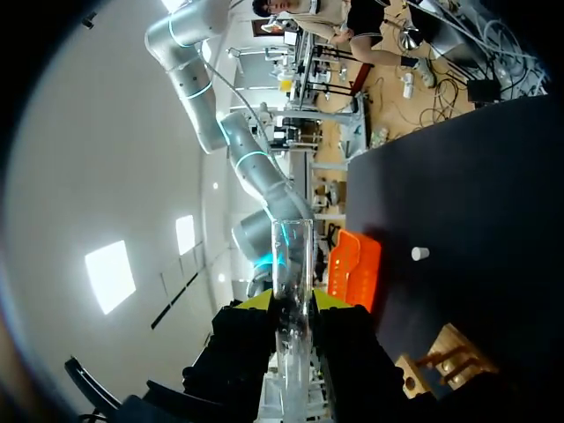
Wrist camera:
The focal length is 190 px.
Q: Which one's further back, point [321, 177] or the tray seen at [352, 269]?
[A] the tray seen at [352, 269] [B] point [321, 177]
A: [B]
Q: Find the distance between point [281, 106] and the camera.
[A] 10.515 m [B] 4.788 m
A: [B]
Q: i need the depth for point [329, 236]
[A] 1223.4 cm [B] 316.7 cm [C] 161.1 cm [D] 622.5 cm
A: [B]
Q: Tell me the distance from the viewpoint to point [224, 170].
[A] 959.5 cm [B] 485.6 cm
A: [B]
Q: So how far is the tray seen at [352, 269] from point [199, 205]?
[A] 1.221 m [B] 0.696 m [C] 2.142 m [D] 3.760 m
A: [D]
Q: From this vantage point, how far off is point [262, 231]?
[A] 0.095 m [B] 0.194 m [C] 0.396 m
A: [C]
